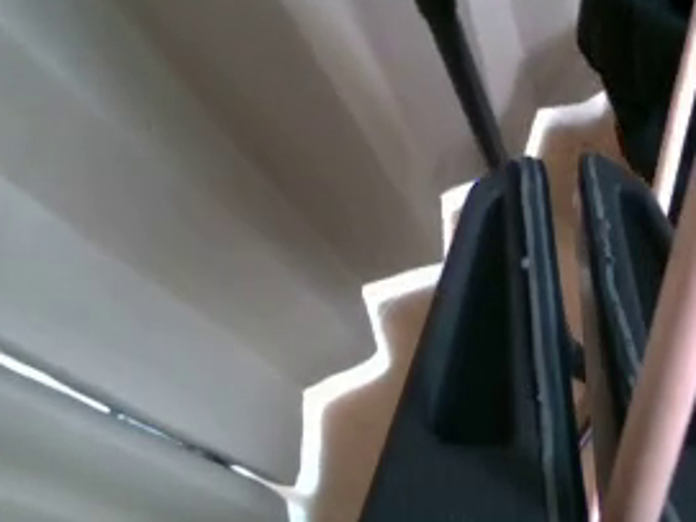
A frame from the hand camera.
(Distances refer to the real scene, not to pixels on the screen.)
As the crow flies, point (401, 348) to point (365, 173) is 0.378 metres.
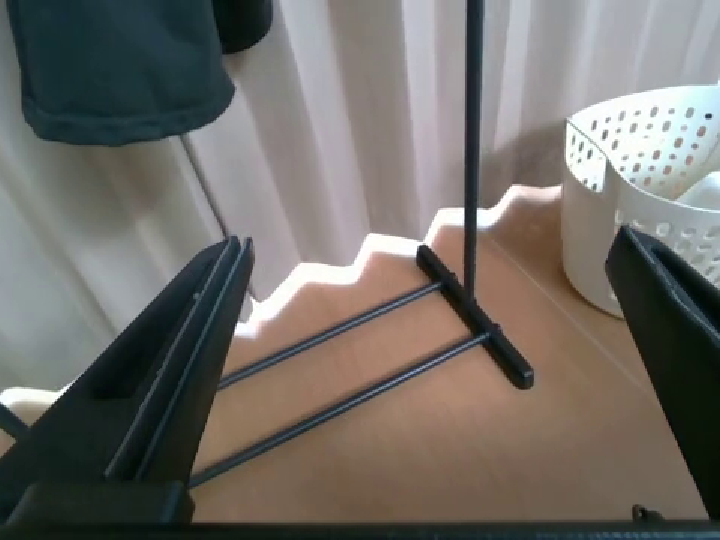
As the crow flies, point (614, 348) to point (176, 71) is 0.892 metres.
